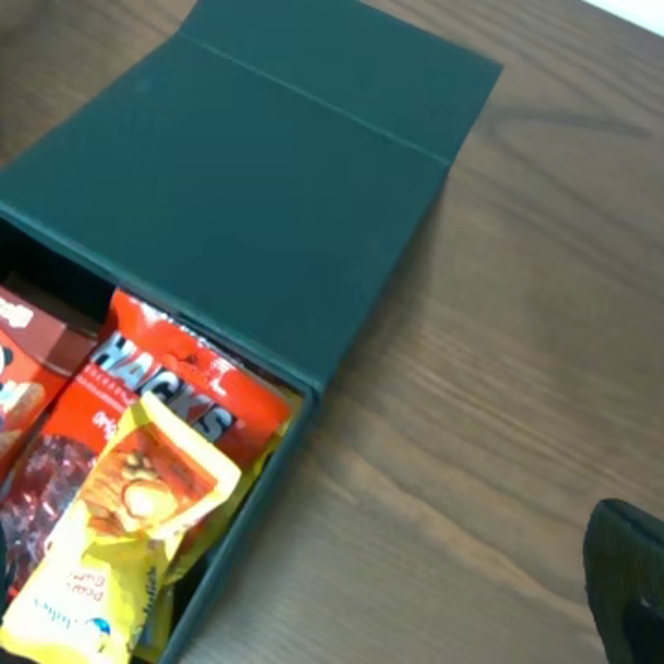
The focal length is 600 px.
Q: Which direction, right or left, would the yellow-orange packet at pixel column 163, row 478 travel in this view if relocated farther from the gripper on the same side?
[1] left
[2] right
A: 1
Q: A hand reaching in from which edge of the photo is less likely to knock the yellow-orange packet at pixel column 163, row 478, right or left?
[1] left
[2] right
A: 2
